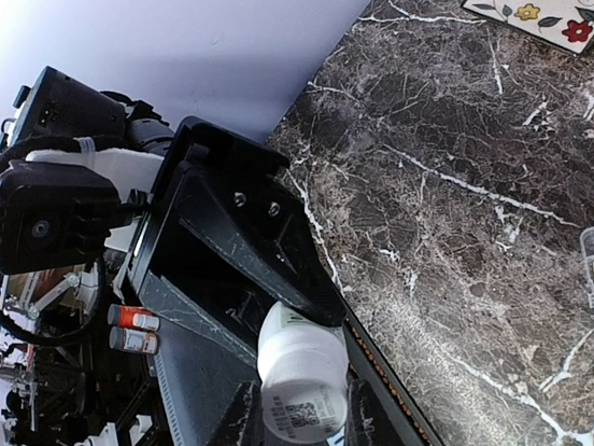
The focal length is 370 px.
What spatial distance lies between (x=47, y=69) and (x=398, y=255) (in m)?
0.387

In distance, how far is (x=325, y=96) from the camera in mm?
618

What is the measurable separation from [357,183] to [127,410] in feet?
2.617

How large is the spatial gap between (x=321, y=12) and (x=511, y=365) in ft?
2.164

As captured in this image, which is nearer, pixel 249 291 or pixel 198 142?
pixel 198 142

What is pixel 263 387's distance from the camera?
0.091 meters

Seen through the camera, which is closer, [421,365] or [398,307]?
[421,365]

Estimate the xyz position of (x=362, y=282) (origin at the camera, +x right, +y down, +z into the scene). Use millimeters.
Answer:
(80, 74, 447)

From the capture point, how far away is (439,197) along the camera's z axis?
40.2 centimetres

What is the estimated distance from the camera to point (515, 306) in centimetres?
30.4

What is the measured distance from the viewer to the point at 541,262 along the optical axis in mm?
296

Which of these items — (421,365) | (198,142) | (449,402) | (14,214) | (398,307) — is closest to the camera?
(14,214)

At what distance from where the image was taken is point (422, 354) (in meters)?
0.359

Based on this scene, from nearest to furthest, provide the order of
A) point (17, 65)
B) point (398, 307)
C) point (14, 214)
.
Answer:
point (14, 214) → point (398, 307) → point (17, 65)

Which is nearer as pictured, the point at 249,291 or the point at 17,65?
the point at 249,291

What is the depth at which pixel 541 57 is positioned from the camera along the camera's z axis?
339 millimetres

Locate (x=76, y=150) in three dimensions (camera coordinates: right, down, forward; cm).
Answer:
(-8.7, -2.8, 12.6)

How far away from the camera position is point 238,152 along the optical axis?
16.8cm

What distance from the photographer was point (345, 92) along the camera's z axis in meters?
0.580

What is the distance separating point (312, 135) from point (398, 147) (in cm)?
18.4

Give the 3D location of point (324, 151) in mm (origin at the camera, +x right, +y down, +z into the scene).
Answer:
(43, -113, 576)

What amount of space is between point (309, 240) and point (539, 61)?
0.384m

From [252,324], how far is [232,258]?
0.158ft
